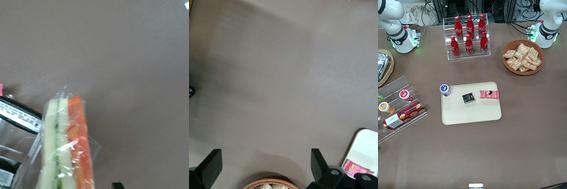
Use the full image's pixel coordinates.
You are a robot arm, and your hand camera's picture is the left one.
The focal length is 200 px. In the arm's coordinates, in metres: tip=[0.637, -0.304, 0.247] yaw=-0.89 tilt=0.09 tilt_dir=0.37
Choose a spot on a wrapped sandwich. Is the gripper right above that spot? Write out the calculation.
Wrapped sandwich: pixel (68, 167)
Where the gripper would land: (57, 167)
Gap right in the image: about 0.012 m
Gap up in the image: about 0.001 m
Image right, in the arm's axes = (cos(yaw), sin(yaw)) = (cos(-0.89), sin(-0.89)) = (0.629, -0.777)
Image up, in the arm's axes = (-sin(yaw), cos(yaw)) = (0.777, 0.629)
Move = gap right * image right + gap up * image up = 0.012 * (0.629, -0.777) + 0.001 * (0.777, 0.629) = (0.008, -0.009) m
New position = tip + move = (0.637, -0.304) + (0.008, -0.009) = (0.645, -0.313) m
Length of the move = sqrt(0.008^2 + (-0.009)^2) = 0.012 m
Lined up (within 0.02 m)? 0.012 < 0.02, so yes
